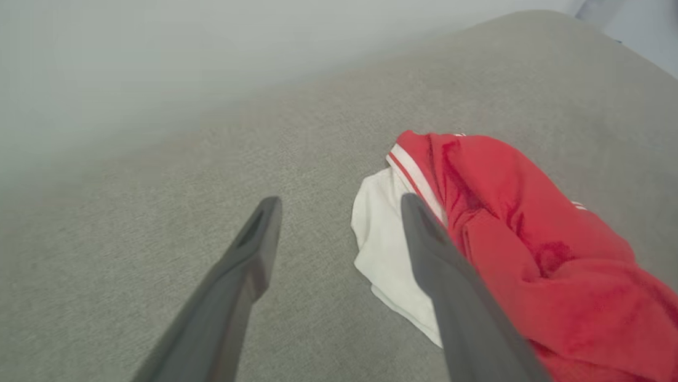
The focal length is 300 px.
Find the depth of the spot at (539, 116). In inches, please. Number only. 12.8
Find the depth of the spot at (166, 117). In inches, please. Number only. 18.0
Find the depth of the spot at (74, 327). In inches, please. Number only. 8.3
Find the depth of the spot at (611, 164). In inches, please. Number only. 11.5
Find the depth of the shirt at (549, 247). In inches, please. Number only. 7.4
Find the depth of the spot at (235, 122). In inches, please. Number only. 12.9
